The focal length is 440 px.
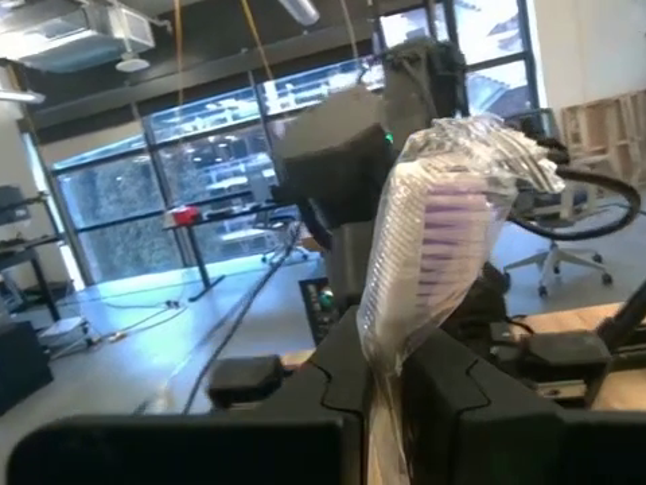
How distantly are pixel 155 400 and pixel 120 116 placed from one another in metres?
3.412

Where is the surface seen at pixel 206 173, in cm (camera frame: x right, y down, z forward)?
(-125.0, -74.5, 476.3)

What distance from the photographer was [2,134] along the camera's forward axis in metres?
4.751

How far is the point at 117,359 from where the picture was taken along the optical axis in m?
3.318

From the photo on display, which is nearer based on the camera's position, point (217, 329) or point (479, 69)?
point (217, 329)

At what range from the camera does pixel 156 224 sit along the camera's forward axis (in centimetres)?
498.6

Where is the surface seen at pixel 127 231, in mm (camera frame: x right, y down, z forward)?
(-2228, -129, 5056)

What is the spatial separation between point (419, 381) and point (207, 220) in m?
4.438

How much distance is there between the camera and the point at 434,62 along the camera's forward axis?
0.444 m

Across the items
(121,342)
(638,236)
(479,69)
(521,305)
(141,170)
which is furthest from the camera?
(141,170)

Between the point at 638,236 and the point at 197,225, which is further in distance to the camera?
the point at 197,225

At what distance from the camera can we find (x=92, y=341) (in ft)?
12.479

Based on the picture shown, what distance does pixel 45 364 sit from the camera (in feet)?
10.507

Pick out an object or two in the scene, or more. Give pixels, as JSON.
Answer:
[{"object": "clear wrapper", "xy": [440, 222]}]

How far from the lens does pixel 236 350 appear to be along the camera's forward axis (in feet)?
9.701

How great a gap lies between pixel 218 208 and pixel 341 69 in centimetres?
186.7

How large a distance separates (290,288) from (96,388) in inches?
68.06

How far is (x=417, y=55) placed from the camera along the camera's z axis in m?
0.414
